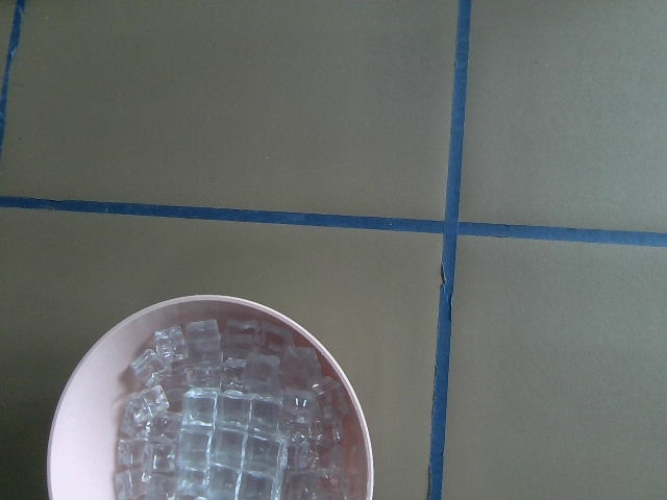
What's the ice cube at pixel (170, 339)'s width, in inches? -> Around 0.8 in across.
